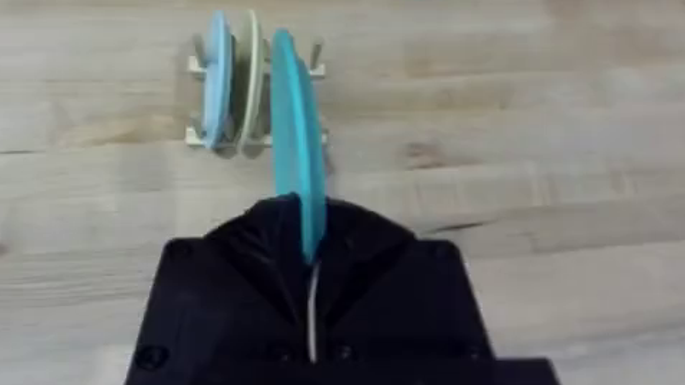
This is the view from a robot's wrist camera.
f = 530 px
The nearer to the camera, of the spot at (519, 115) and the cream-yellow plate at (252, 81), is the cream-yellow plate at (252, 81).
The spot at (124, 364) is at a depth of 43.2 cm.
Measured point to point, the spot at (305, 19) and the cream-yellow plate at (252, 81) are 16.1 cm apart.
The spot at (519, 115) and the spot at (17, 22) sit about 48.7 cm from each other.
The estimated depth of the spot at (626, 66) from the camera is 56.4 cm.
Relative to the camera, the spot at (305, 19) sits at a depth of 51.0 cm.
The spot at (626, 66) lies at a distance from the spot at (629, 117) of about 5.5 cm.
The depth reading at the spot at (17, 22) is 45.9 cm.
